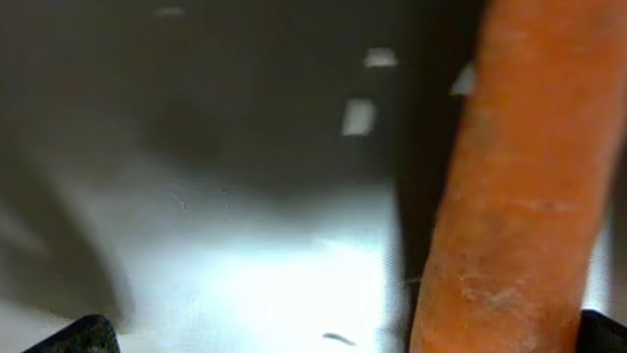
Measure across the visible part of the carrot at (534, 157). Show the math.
Actual span ≈ 2.4 cm
Endpoints: (458, 139), (611, 175)
Span in pixels = √((611 - 458)² + (175 - 139)²) = 157 px
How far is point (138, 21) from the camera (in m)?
0.08
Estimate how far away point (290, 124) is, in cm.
8.7
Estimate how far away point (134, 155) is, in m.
0.09
